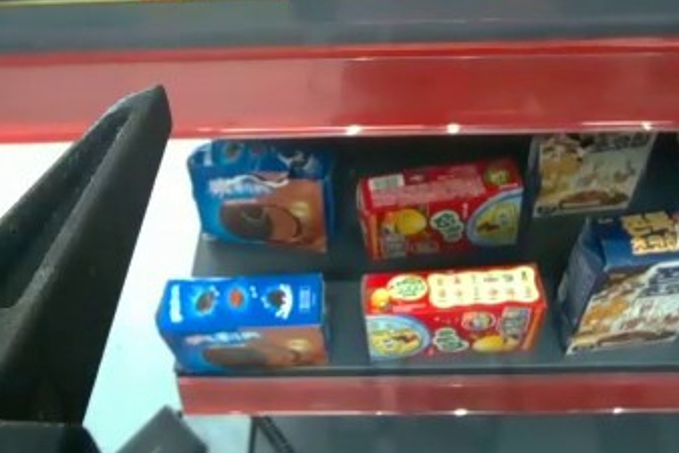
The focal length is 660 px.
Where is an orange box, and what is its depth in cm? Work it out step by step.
Location: (438, 313)
Opposite edges: (366, 318), (545, 306)
Span in the image = sqrt((545 - 366)**2 + (318 - 306)**2) = 179 px
True span ~ 14.1 cm
Distance from the camera = focal length * true span / span in the image = 660 * 14.1 / 179 = 52.0 cm
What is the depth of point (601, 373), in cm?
55.1
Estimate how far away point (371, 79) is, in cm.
27.7
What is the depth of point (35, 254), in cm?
9.1
